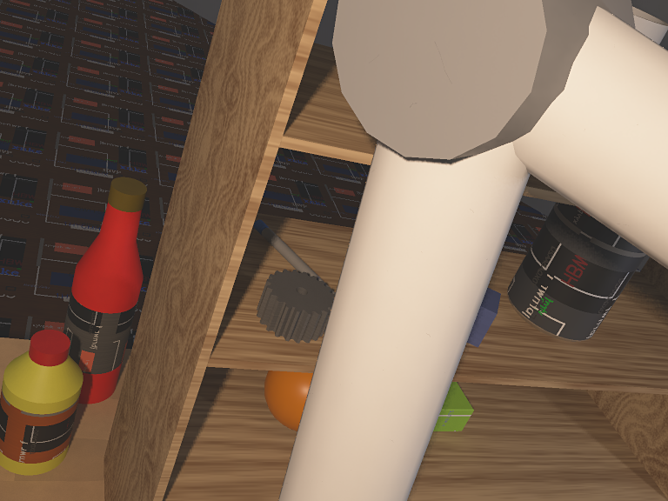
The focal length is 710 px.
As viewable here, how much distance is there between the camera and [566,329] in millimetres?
529

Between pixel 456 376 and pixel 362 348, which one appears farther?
pixel 456 376

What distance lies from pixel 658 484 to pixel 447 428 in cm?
21.4

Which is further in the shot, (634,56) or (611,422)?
(611,422)

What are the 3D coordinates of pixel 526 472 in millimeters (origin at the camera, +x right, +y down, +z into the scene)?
(165, 191, 611)

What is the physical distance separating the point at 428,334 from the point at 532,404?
1.547ft

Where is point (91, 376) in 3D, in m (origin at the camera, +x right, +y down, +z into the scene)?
(-0.230, 0.120, 0.680)

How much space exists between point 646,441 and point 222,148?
1.678 ft

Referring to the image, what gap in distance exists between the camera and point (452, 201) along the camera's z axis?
0.247 meters

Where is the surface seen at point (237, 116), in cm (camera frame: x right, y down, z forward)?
(-5.1, -7.1, 37.7)

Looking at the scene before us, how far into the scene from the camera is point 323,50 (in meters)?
0.471

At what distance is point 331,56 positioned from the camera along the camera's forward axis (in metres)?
0.466

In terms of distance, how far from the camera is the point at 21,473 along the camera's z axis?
0.610 meters

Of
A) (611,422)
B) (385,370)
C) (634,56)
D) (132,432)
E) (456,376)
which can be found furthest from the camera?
(611,422)

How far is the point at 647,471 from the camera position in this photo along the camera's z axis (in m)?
0.669

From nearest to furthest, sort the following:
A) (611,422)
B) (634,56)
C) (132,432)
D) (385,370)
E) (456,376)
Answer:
(634,56), (385,370), (456,376), (132,432), (611,422)

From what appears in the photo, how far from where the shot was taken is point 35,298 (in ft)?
6.036

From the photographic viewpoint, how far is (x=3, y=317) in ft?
5.734

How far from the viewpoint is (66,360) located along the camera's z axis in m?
0.587

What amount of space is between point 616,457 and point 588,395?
8.7 cm

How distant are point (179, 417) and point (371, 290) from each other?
190 millimetres

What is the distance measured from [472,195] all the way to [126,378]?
1.411 feet
